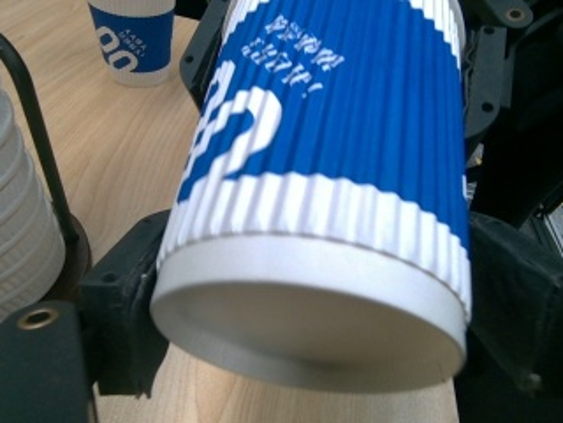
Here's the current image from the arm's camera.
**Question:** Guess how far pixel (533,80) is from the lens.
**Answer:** 25.2 centimetres

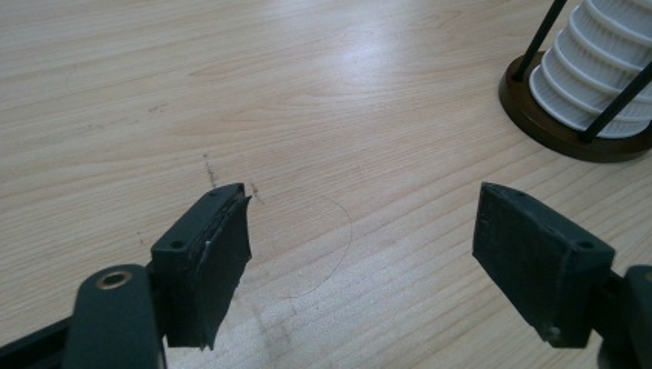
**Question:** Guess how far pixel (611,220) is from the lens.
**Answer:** 19.1 centimetres

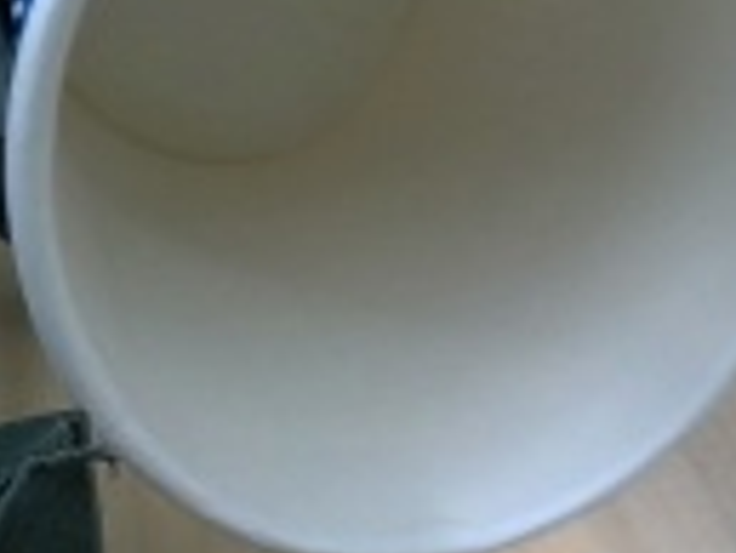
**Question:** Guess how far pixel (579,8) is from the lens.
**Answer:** 15.4 centimetres

